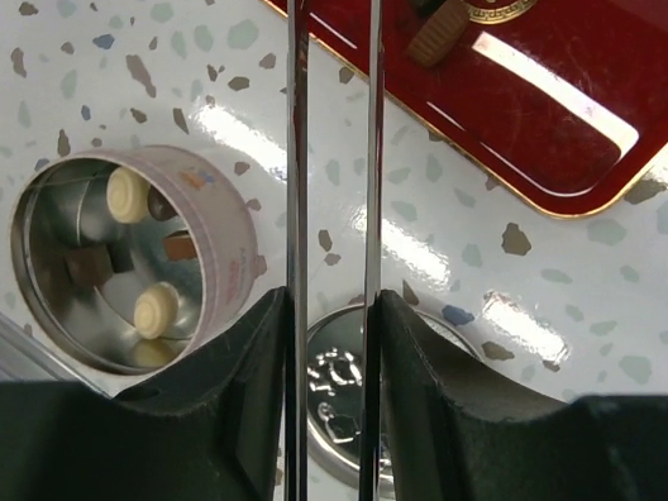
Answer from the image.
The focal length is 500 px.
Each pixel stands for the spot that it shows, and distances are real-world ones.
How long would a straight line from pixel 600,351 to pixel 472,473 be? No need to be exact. roughly 27 centimeters
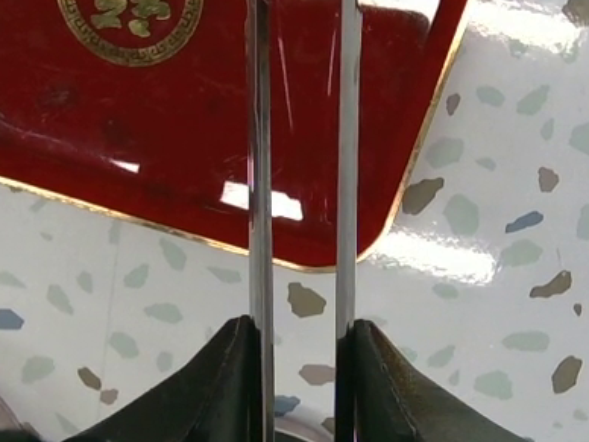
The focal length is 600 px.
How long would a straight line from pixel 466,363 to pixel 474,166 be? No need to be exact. roughly 9 centimeters
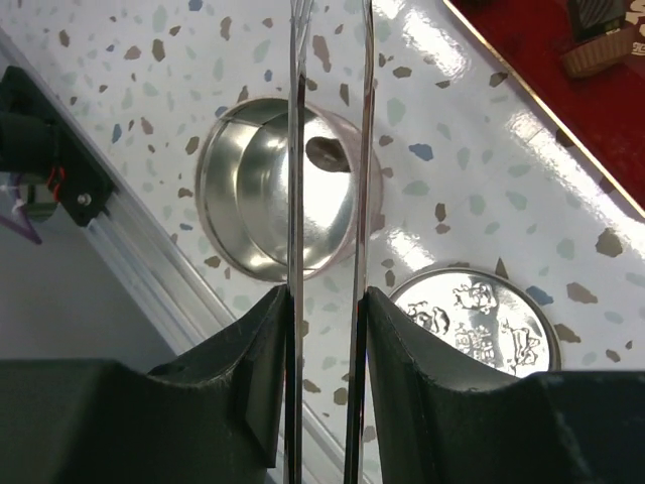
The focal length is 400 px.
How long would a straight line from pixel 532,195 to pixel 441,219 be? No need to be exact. roughly 6 centimeters
